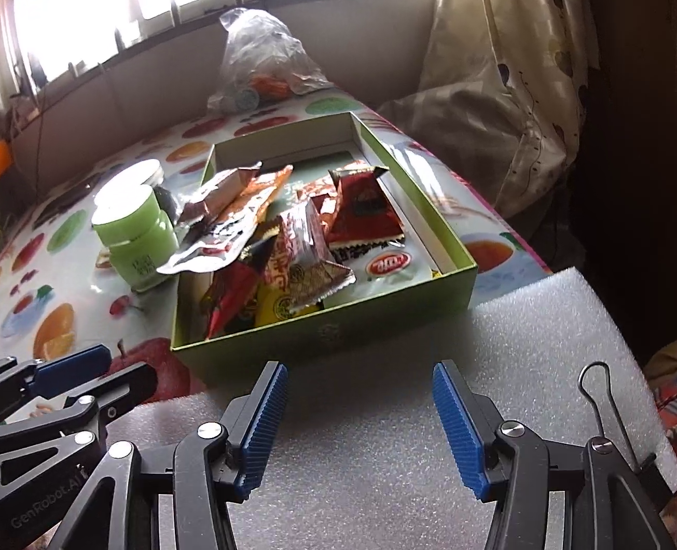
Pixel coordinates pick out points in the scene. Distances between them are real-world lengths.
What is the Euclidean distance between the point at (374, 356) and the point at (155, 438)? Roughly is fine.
122 mm
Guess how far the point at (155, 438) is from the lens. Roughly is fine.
129 mm
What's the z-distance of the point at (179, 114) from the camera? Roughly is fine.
576 mm
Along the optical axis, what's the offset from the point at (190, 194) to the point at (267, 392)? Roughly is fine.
-209 mm
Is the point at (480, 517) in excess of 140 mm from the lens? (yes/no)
no
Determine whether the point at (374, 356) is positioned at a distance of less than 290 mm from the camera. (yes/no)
yes
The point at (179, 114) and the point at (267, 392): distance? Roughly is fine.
699 mm
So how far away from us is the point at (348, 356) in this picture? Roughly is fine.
150 mm
